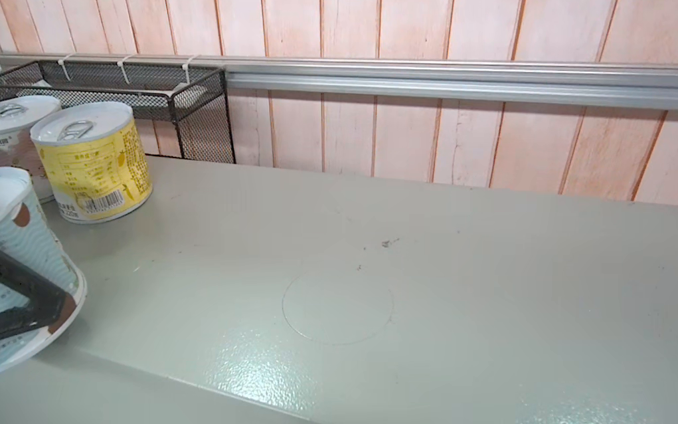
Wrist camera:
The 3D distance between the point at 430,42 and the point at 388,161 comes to 0.140 m.
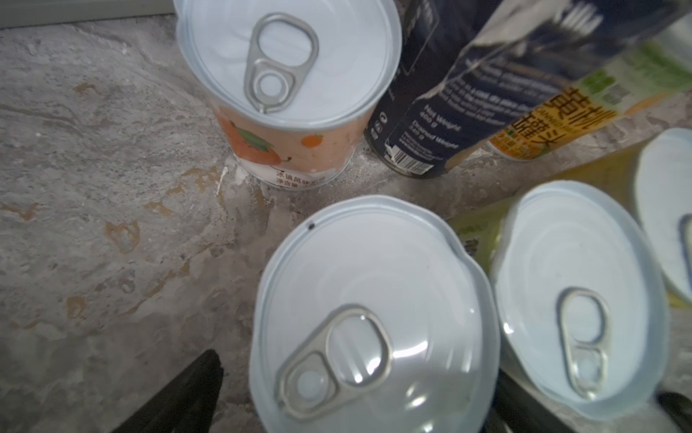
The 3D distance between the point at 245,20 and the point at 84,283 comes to 0.125 m.
